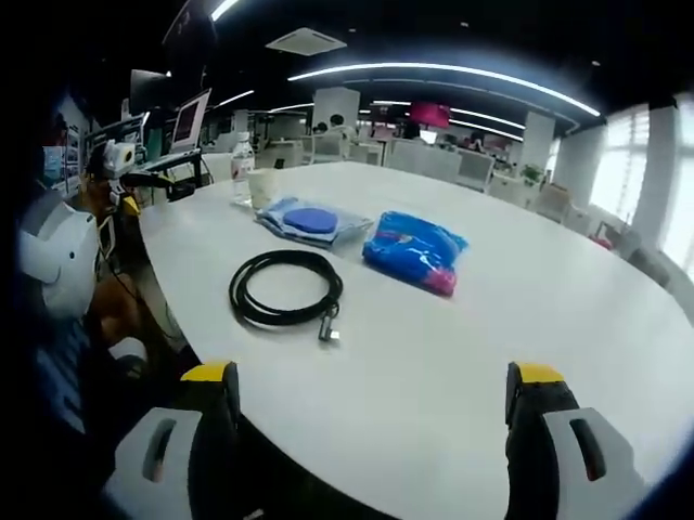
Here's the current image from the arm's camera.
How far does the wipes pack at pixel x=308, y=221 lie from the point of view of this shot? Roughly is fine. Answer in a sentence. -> The depth of the wipes pack at pixel x=308, y=221 is 390 mm.
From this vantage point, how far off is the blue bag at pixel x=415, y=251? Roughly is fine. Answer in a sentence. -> In this image, the depth of the blue bag at pixel x=415, y=251 is roughly 291 mm.
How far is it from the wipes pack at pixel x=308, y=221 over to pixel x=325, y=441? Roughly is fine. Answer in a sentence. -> A straight line from the wipes pack at pixel x=308, y=221 to pixel x=325, y=441 would be 341 mm long.
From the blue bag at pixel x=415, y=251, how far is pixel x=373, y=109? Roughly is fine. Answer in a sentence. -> A string stretched from the blue bag at pixel x=415, y=251 to pixel x=373, y=109 would measure 4119 mm.
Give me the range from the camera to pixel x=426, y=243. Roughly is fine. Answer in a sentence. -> The depth of pixel x=426, y=243 is 295 mm.
